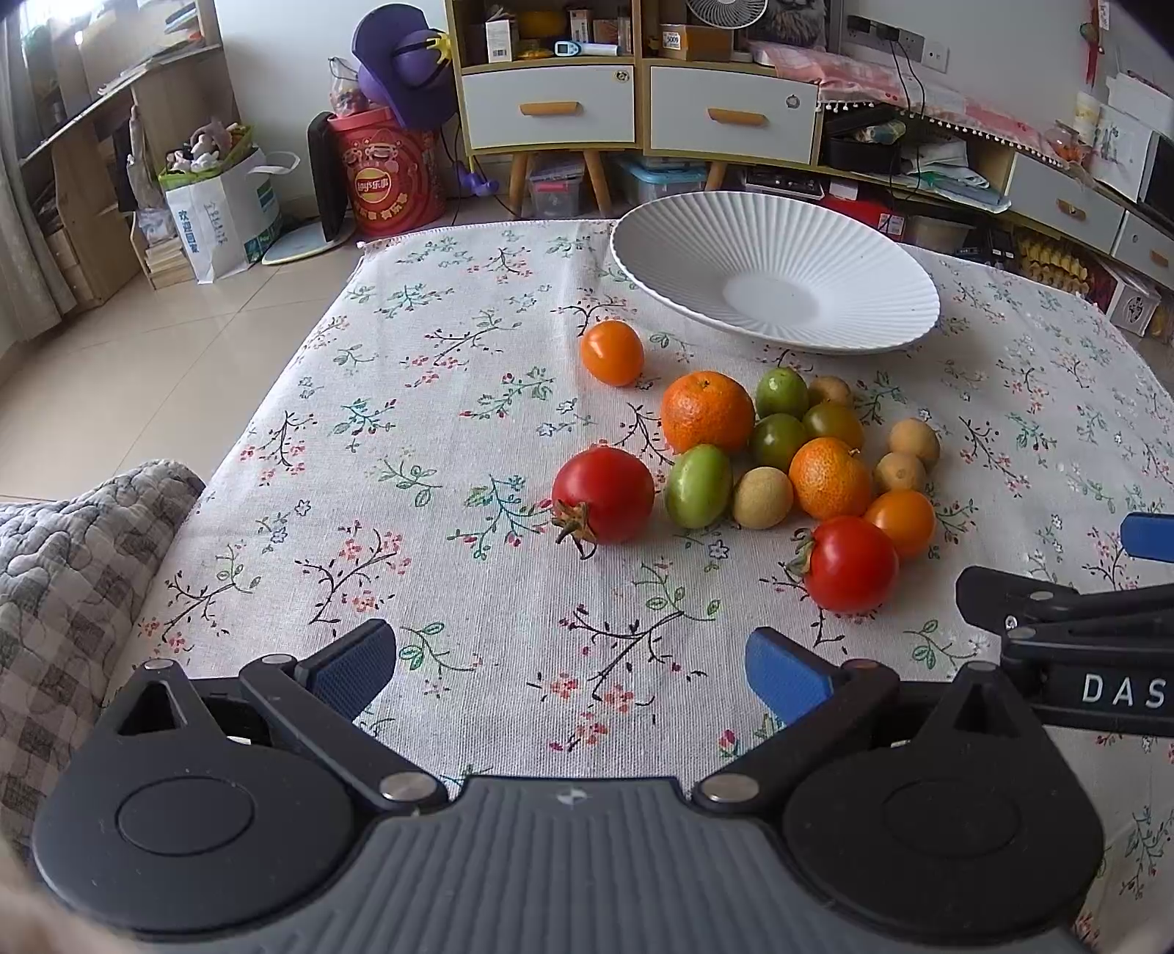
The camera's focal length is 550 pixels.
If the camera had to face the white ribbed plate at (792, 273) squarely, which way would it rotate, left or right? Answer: Right.
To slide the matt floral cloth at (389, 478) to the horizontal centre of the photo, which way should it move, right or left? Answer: Right.
